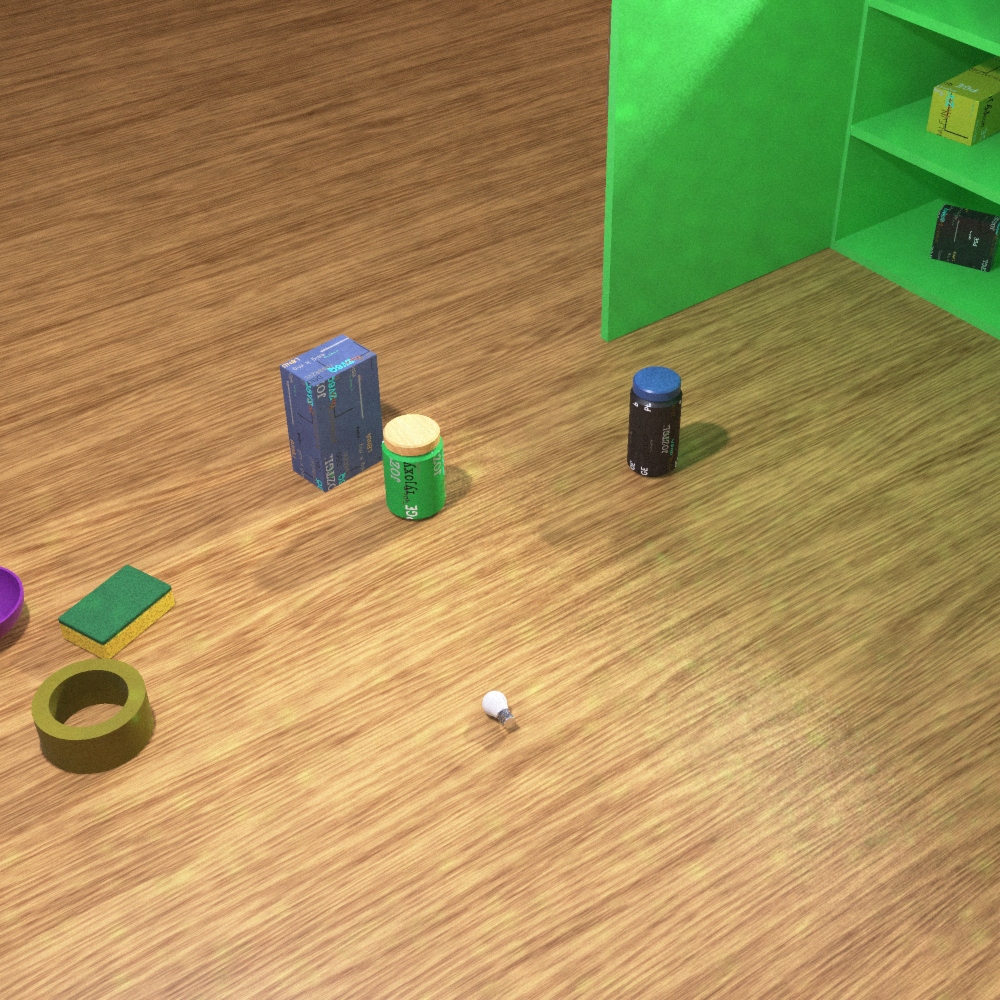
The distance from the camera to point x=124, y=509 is 1.73 m.
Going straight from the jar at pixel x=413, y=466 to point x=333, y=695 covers 0.29 m.
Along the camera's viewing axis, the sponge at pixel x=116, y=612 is 1.55 m out.
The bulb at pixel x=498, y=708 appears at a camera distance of 1.44 m.
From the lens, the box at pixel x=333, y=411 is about 1.69 m away.
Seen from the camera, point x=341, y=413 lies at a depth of 1.70 m.
